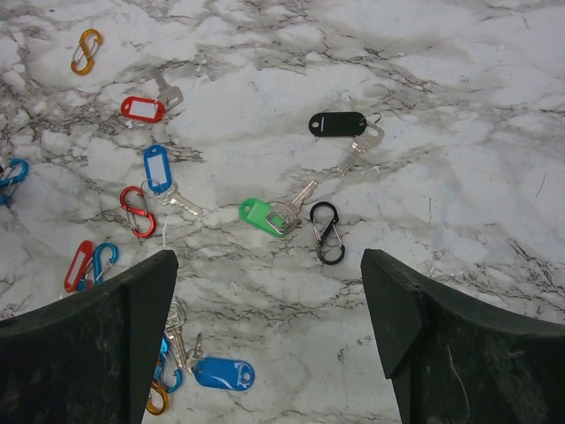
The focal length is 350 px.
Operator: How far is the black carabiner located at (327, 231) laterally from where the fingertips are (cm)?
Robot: Right 4.3 cm
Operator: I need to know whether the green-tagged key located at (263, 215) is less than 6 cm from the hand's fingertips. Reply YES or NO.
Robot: NO
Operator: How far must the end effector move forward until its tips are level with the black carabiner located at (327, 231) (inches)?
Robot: Approximately 3.4 in
